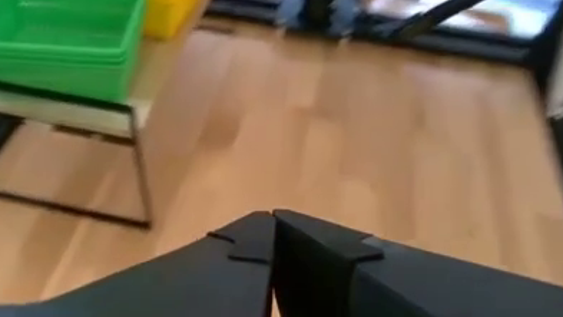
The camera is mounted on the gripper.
From this vantage point, how far off is pixel (x=302, y=245)? Answer in a sentence.
It's roughly 3.4 in from the lens.
is pixel (x=229, y=191) nearer to camera compared to pixel (x=348, y=43)
Yep.
how far apart pixel (x=10, y=72) and pixel (x=348, y=43)
Tell me briefly.
Close to 22.6 in.
When you look at this photo, can you tell me which of the two, pixel (x=328, y=46) or pixel (x=106, y=247), is positioned farther away from the camera that took it? Answer in a sentence.
Pixel (x=328, y=46) is further away.
Depth check: is pixel (x=10, y=72) in front of pixel (x=517, y=136) from the camera's point of view?
Yep.
Between pixel (x=106, y=247) and pixel (x=328, y=46), how far is it? Answer in a sentence.
They're about 19.9 in apart.
